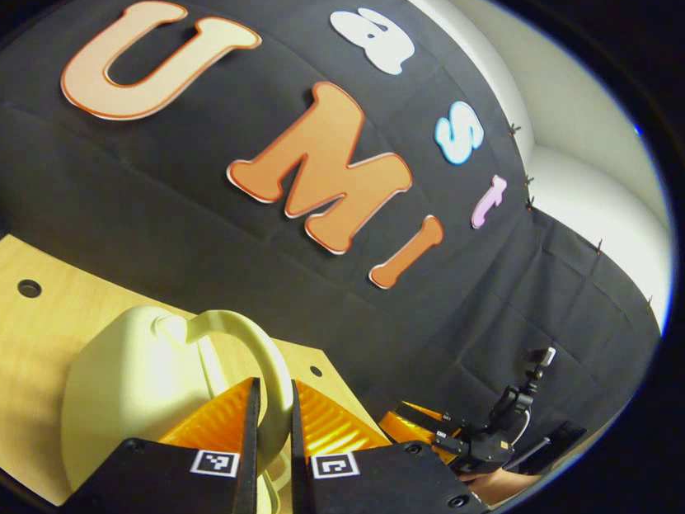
The actual distance between point <175, 454> and point <114, 152> is close to 52 centimeters.
As the crow flies, point <368, 322> to point <504, 256> is 68 centimeters.
Seen from the camera, point <71, 242> lies further off than point <175, 454> by about 29 centimeters.
Point <294, 363> is at a depth of 80 centimeters.
Point <114, 152> is at a depth of 30 centimeters.
Going straight from point <294, 363> to point <71, 242> covers 77 centimeters.
The distance from the camera to point <498, 261> comes out to 99 centimeters.
Point <504, 256> lies at roughly 100 centimeters from the camera.
